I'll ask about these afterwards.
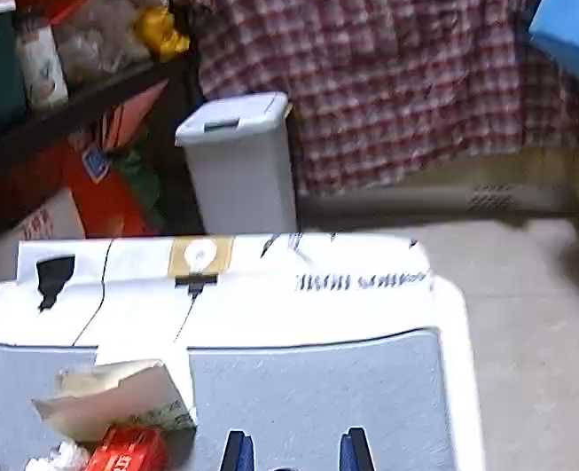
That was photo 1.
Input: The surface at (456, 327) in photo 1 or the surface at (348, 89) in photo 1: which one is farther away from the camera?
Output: surface at (348, 89) in photo 1
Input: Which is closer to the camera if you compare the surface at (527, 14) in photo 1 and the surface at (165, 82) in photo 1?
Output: surface at (527, 14) in photo 1
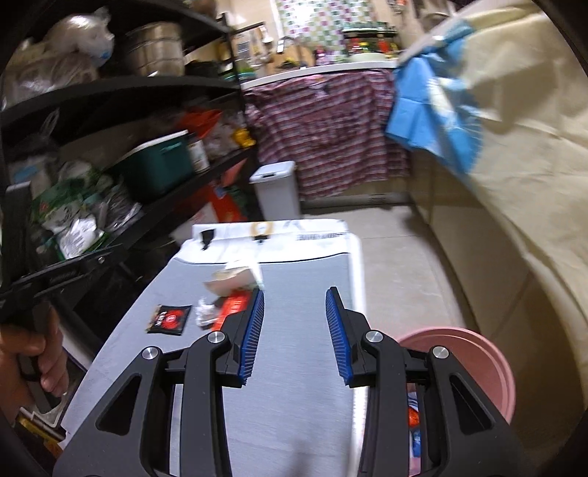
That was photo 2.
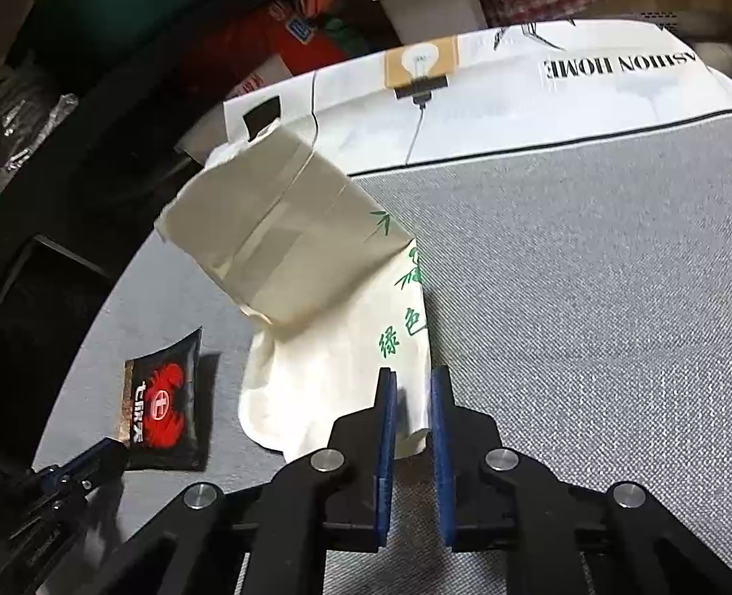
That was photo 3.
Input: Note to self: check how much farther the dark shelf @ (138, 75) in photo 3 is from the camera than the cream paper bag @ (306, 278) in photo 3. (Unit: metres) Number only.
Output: 0.160
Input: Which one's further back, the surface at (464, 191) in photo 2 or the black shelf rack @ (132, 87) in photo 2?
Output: surface at (464, 191) in photo 2
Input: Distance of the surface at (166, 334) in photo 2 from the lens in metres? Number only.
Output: 0.337
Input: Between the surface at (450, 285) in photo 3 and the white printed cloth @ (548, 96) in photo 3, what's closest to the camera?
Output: surface at (450, 285) in photo 3
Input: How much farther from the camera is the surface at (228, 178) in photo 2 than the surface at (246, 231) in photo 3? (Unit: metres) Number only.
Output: 0.816
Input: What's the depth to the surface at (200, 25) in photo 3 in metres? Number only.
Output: 0.377
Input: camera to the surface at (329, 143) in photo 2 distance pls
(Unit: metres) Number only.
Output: 1.082
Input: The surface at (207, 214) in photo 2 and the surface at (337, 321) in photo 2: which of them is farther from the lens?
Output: surface at (207, 214) in photo 2
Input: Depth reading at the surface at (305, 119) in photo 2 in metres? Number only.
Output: 1.036
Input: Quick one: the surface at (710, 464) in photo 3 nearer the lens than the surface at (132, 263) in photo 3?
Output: Yes
